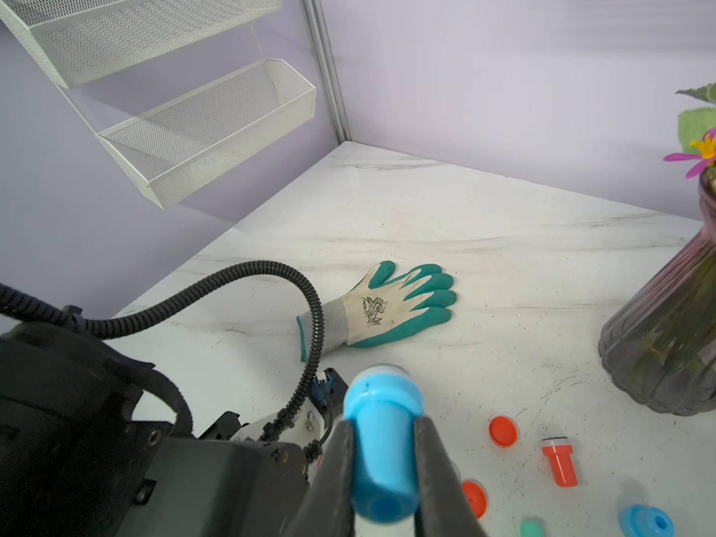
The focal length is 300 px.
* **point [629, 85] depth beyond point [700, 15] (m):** 0.075
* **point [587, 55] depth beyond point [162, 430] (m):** 0.262
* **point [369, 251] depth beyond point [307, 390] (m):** 0.280
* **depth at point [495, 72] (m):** 0.499
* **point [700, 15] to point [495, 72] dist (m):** 0.248
